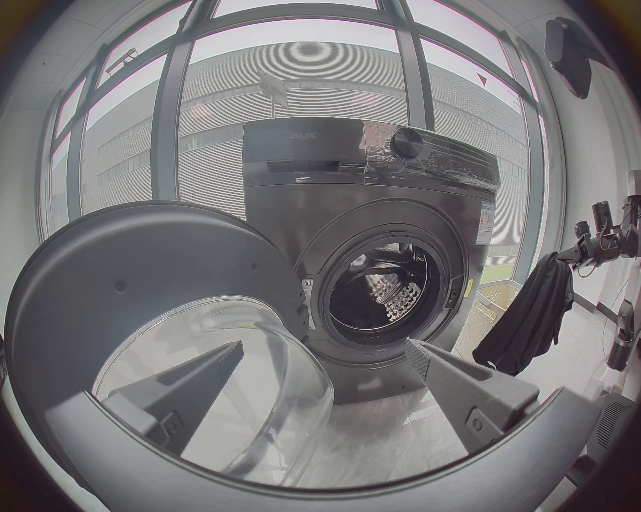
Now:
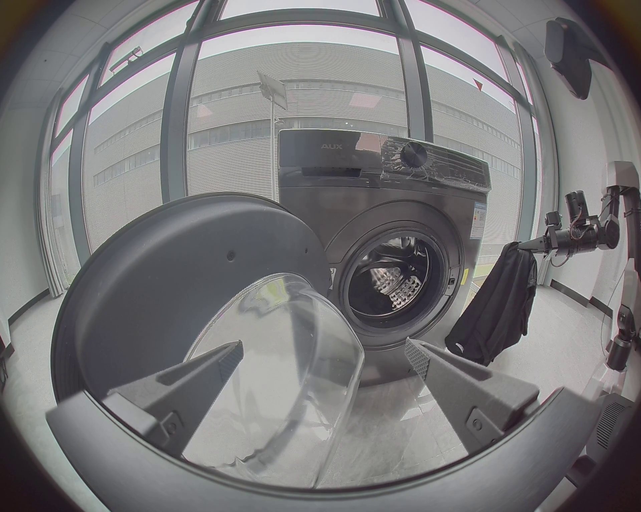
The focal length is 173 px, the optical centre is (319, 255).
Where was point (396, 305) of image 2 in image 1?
[391, 315]
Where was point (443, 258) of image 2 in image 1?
[443, 266]
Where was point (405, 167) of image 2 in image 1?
[396, 158]
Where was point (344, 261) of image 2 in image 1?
[323, 270]
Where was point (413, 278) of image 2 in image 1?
[411, 285]
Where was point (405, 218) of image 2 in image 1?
[398, 220]
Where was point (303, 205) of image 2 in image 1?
[272, 206]
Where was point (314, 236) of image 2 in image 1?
[270, 245]
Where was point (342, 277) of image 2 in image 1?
[321, 289]
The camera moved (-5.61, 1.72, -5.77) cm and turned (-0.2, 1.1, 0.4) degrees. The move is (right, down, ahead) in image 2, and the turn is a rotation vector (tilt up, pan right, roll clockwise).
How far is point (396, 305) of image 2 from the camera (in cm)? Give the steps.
Match in image 1: (391, 315)
Lens distortion: small
Corrected for the turn = (391, 315) rotated by (0.2, -1.1, -0.4) degrees = (387, 313)
Disparity in x = 387 - 396 = -9 px, too small to triangulate
Depth ~ 56.5 cm
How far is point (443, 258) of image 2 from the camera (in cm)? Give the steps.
Match in image 1: (443, 266)
Lens distortion: too large to triangulate
Depth ~ 42.6 cm
